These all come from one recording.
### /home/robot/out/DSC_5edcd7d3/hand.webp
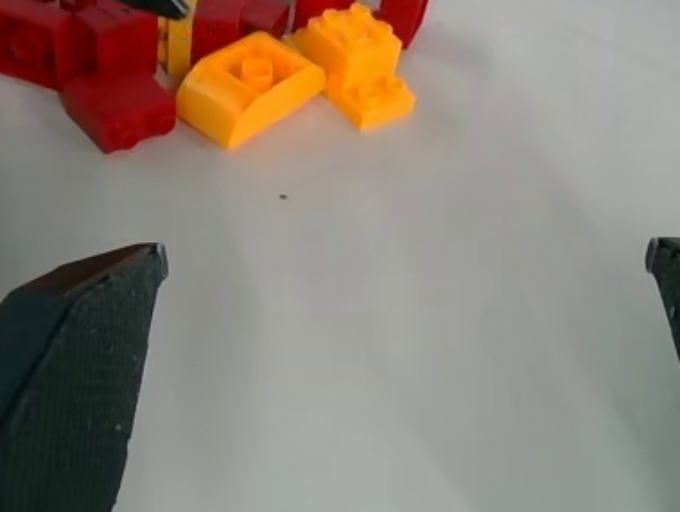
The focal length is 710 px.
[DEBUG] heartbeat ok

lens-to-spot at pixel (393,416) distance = 9 inches.
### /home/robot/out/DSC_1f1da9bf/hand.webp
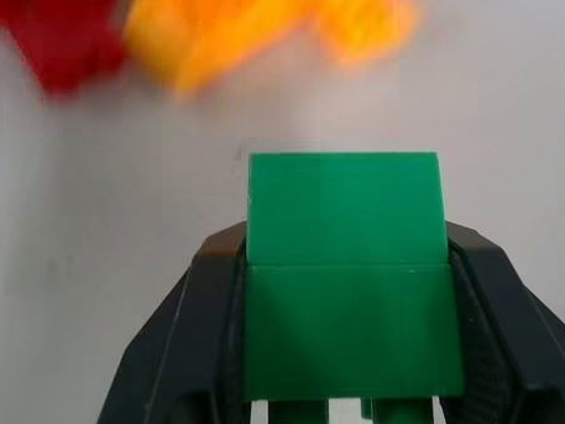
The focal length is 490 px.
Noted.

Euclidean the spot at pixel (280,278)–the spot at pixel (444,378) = 1 inch.
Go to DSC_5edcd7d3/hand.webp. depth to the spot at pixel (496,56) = 14 inches.
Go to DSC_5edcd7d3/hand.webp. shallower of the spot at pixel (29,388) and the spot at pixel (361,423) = The spot at pixel (29,388).
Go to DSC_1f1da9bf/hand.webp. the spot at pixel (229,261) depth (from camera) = 3 inches.
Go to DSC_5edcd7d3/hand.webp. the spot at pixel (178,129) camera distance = 11 inches.
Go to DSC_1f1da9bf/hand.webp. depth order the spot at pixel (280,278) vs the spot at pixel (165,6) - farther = The spot at pixel (165,6).
